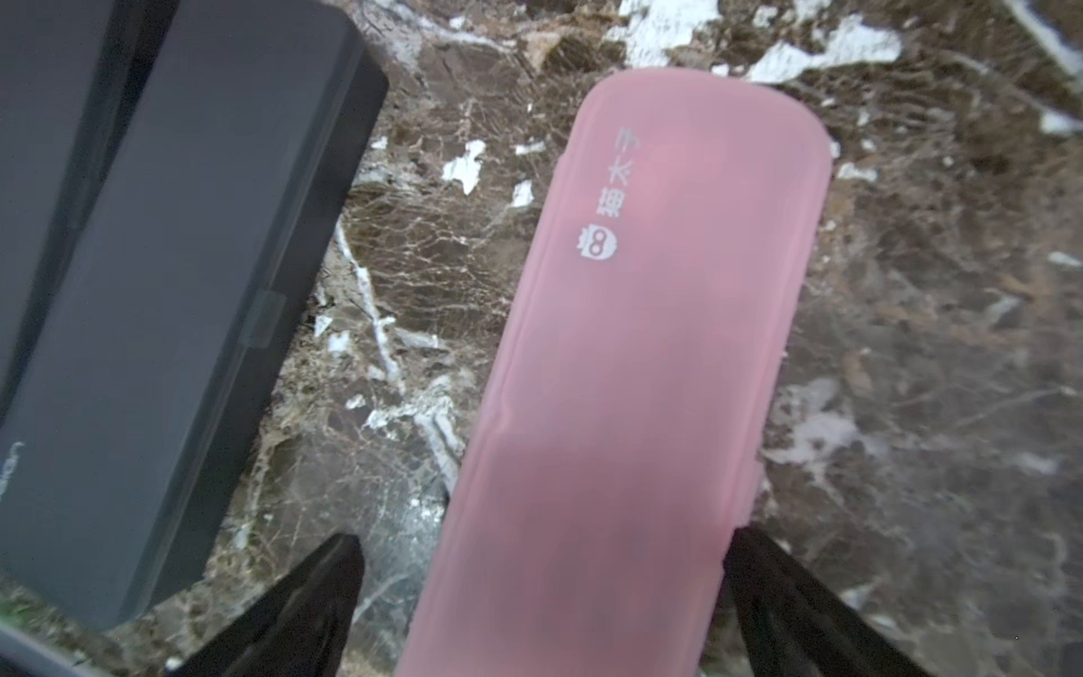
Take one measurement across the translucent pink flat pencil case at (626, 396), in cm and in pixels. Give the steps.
Actual span ≈ 7.5 cm
Edge pixels: (497, 355), (761, 439)
Span in pixels = sqrt((761 - 497)^2 + (439 - 355)^2) = 277 px
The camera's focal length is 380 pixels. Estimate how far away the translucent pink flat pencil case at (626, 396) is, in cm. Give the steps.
Depth = focal length * actual span / span in pixels = 380 * 7.5 / 277 = 10.3 cm
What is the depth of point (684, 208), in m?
0.107
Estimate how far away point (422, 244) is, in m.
0.139
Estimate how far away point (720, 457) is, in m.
0.100
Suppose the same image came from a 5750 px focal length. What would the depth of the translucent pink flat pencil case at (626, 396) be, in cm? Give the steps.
Depth = focal length * actual span / span in pixels = 5750 * 7.5 / 277 = 155.7 cm
